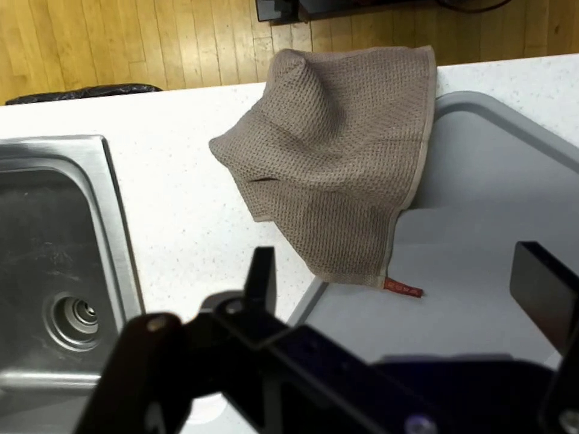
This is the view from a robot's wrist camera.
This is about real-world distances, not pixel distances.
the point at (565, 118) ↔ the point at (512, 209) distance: 105 mm.
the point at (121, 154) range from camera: 538 mm.
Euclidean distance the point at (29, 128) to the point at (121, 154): 121 mm.
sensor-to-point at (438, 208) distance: 480 mm.
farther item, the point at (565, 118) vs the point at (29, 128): The point at (29, 128).
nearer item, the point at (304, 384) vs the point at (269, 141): The point at (304, 384).
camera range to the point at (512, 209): 465 mm.
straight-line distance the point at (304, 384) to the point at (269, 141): 364 mm.
